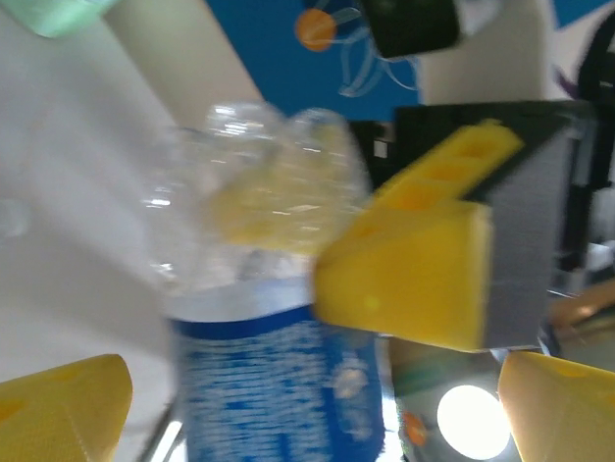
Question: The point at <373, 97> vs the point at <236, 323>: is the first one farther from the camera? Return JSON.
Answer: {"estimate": true}

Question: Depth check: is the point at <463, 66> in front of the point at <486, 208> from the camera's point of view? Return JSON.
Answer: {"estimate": false}

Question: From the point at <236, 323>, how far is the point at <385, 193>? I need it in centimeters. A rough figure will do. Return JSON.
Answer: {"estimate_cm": 5}

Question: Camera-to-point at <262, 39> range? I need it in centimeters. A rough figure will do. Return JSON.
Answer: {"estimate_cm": 63}

